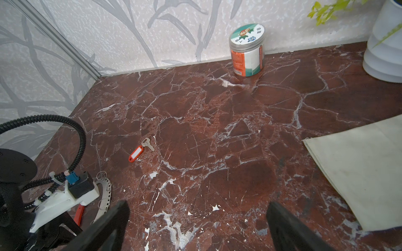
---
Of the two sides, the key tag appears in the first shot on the left.
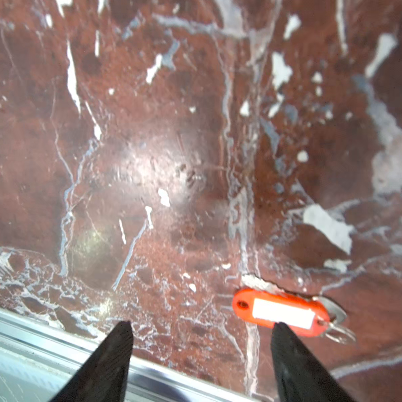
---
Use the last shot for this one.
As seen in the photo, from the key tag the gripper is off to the left.
